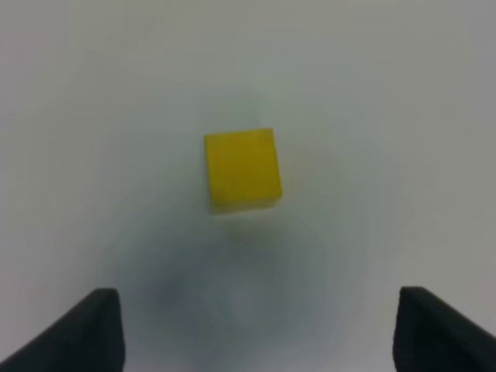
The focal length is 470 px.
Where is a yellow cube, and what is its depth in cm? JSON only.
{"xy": [242, 158], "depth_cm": 27.6}
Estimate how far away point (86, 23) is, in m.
0.348
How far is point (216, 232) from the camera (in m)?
0.309
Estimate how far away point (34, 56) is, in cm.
33.9
